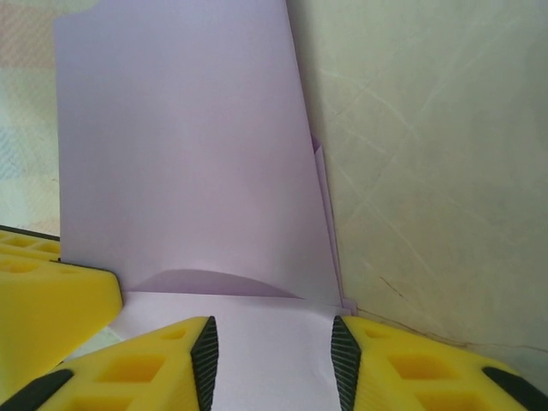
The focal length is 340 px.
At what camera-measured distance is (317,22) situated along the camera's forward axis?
7.6 centimetres

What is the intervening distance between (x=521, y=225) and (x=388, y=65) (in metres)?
0.04

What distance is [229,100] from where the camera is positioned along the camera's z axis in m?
0.09

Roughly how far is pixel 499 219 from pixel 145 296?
11.6cm

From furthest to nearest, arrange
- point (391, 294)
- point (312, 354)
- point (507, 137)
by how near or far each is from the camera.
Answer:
point (312, 354), point (391, 294), point (507, 137)

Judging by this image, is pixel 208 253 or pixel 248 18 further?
pixel 208 253

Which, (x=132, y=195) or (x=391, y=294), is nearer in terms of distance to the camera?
(x=391, y=294)

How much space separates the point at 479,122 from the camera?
0.199ft

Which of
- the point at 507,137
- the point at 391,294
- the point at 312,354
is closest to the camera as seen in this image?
the point at 507,137

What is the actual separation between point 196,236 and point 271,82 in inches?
2.10

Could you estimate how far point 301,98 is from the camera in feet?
0.27

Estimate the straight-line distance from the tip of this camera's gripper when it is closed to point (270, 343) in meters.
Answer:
0.02

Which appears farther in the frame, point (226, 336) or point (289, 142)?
point (226, 336)

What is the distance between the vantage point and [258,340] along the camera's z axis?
0.11 m

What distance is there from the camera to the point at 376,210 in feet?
0.26

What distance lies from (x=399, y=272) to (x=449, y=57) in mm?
46

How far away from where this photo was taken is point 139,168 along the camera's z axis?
0.11 m

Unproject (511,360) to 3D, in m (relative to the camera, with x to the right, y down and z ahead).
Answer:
(0.048, 0.031, 0.067)

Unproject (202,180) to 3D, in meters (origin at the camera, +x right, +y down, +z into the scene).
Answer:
(-0.021, -0.008, 0.103)

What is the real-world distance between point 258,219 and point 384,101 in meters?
0.05

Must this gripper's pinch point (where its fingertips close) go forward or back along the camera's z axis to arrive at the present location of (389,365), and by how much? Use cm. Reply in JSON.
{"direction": "back", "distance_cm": 2.8}

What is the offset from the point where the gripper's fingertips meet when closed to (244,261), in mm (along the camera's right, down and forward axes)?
(-9, -18, 10)

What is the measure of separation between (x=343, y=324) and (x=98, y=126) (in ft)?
0.35

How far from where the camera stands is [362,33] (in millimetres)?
70

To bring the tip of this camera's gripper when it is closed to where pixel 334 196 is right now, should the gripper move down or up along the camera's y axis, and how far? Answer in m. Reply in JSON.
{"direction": "up", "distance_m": 0.038}

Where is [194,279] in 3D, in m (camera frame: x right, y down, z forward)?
(-0.025, 0.025, 0.114)

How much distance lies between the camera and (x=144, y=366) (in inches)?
2.83
